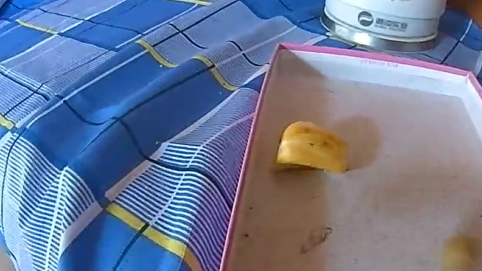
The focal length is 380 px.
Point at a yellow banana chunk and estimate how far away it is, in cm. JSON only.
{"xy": [307, 144], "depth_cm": 22.2}
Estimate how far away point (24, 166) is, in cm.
23.1
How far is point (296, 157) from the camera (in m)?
0.219
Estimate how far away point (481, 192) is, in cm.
23.8
